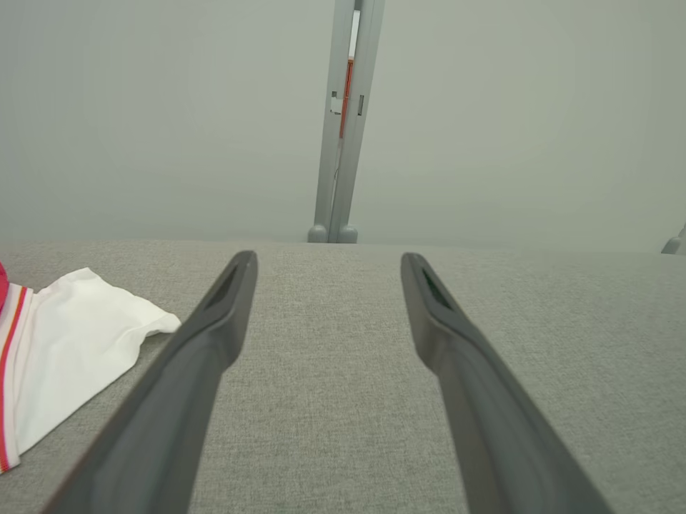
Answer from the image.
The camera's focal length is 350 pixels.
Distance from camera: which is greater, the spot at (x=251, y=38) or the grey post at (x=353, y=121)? the grey post at (x=353, y=121)
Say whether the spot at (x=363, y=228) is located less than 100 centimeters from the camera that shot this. yes
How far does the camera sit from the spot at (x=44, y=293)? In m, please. 0.257 meters
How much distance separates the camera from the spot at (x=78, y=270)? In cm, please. 26.8 centimeters
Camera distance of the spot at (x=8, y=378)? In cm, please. 19.0 centimeters
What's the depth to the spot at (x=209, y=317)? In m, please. 0.078 meters
